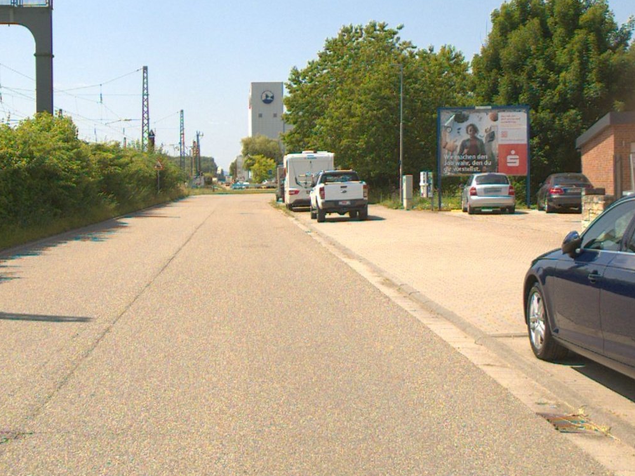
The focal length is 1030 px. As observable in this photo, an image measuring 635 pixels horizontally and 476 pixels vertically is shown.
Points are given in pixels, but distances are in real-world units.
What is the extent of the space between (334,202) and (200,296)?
934 inches

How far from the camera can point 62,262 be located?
18442mm

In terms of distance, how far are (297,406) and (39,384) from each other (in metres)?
2.03

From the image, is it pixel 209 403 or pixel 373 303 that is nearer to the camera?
pixel 209 403

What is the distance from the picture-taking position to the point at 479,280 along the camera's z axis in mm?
15239

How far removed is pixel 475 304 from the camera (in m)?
12.6

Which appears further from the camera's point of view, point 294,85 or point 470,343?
point 294,85

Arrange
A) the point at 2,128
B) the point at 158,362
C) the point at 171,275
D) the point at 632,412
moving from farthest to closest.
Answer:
the point at 2,128 → the point at 171,275 → the point at 158,362 → the point at 632,412

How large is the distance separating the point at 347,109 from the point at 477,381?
1913 inches

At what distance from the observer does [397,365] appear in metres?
8.70

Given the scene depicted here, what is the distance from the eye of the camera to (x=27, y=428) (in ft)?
20.5

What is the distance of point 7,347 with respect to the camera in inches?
361

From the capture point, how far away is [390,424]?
21.6 feet

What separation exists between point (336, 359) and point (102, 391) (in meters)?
2.29

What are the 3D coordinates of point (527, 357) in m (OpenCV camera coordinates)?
(1.79, 0.97, 8.93)

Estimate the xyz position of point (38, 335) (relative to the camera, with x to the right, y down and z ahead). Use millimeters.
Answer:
(-2709, 900, 9875)

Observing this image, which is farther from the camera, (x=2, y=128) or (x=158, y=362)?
(x=2, y=128)

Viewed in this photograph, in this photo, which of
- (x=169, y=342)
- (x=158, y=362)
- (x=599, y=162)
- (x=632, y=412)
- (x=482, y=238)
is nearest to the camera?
(x=632, y=412)

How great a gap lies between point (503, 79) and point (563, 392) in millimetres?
40236

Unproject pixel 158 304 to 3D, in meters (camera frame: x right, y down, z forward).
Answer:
(-1.95, 0.77, 12.56)

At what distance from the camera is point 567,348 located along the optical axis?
8.84 meters

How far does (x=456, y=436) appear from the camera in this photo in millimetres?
6279

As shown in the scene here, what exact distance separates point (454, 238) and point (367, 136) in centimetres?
3120
